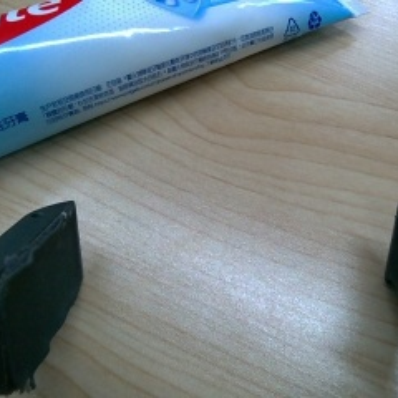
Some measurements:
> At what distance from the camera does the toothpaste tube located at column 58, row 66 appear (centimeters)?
10.5 centimeters
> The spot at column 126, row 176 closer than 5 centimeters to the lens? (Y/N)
N
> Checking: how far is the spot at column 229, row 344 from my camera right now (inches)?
3.7 inches
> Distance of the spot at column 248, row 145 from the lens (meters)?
0.123 meters
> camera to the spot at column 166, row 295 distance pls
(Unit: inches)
4.0 inches
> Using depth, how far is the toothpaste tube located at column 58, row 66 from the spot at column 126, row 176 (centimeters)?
3.8 centimeters
